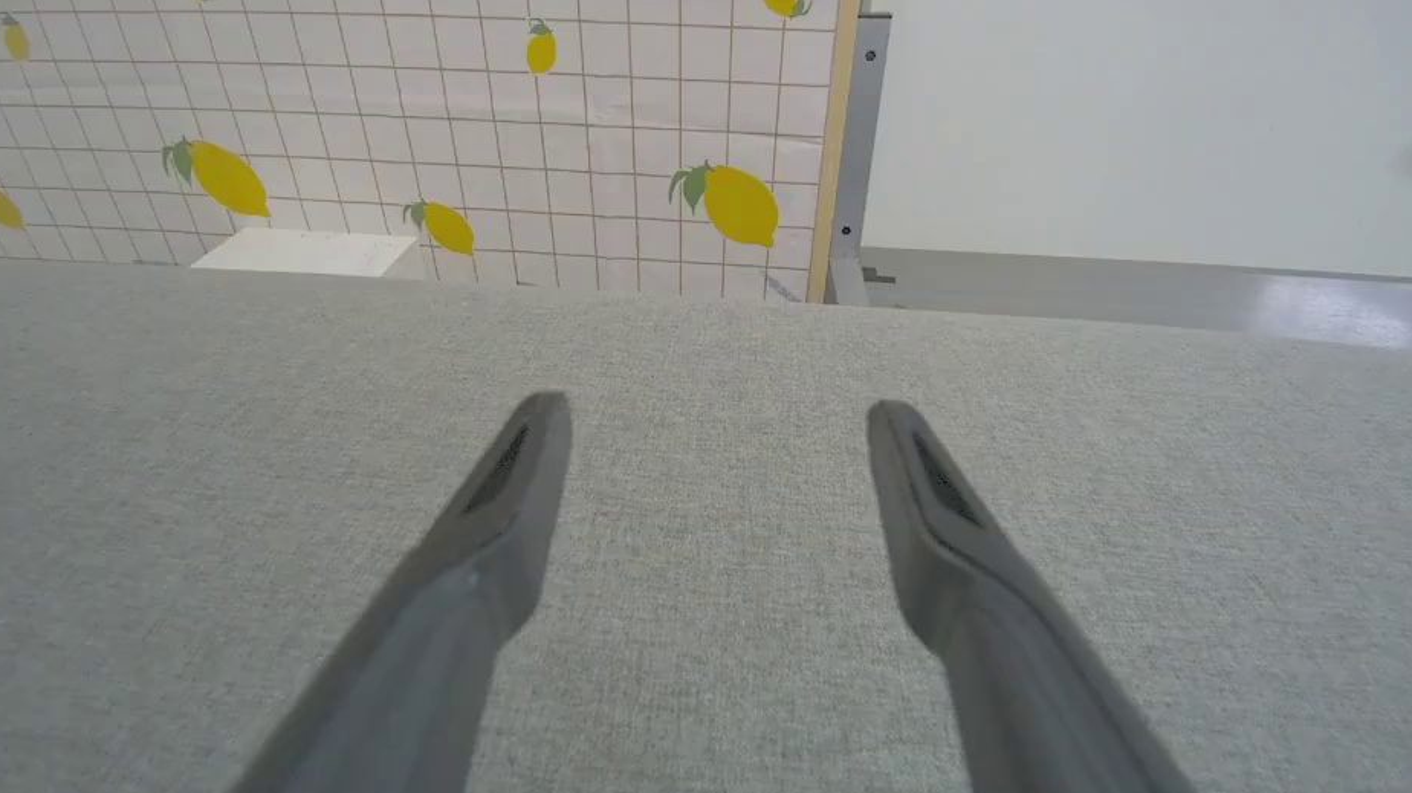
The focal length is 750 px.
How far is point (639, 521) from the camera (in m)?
0.201
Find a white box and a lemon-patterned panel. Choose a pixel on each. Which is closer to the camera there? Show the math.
White box: at (303, 248), depth ~ 84.0 cm
Lemon-patterned panel: at (326, 31), depth ~ 73.7 cm
Depths: 73.7 < 84.0
Answer: lemon-patterned panel
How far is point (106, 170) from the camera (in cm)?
85.2
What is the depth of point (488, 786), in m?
0.141
